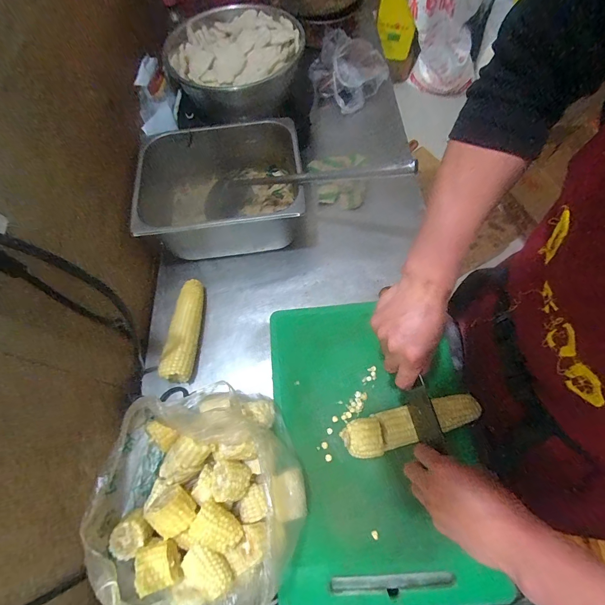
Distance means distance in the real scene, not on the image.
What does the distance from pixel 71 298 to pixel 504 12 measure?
2.427m

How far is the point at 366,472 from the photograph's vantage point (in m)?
0.518

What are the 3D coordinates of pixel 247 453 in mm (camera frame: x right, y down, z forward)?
(-80, 221, 475)

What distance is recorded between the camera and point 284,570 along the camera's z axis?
17.93 inches

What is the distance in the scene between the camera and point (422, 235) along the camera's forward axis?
38.5 centimetres

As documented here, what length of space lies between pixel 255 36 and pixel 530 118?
607 mm

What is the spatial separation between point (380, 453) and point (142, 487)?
387mm

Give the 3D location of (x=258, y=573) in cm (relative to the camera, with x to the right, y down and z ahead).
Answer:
(-5.9, 36.3, 43.5)

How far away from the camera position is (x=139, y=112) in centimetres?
74.3

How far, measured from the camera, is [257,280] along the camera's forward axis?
69.7 cm

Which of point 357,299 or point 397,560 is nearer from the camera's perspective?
point 397,560

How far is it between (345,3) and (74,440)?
117.9 cm

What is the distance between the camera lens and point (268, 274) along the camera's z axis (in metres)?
0.701

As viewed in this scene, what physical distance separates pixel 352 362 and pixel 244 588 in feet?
1.165

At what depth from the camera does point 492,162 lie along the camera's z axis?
33.6 centimetres

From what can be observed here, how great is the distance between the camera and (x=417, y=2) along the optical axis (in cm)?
154.8

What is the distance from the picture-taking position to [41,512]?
426mm

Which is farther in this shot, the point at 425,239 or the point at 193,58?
the point at 193,58

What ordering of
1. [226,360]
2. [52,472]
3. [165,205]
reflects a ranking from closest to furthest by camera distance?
[52,472]
[226,360]
[165,205]

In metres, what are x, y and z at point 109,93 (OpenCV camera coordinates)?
(-0.384, -0.417, 0.648)

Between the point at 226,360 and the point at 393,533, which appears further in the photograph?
the point at 226,360

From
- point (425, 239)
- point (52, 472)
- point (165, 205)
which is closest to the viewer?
point (425, 239)

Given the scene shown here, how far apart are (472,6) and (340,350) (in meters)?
2.018
